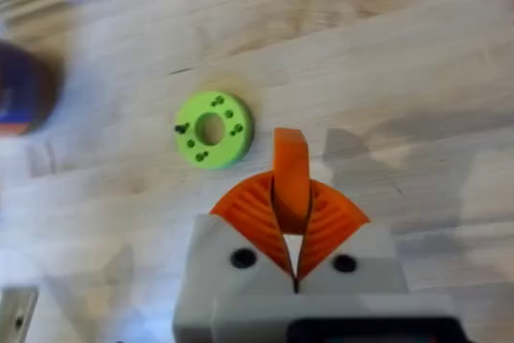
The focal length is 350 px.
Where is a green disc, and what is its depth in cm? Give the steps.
Position in the image: (210, 105)
Edge pixels: (175, 130), (252, 130)
Apparent size = 252 - 175 = 77 px
Actual size: about 8.7 cm
Distance from the camera = focal length * actual size / apparent size = 350 * 8.7 / 77 = 39.5 cm
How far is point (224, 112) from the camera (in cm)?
38.5
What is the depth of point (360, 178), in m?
0.370
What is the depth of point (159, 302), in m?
0.430
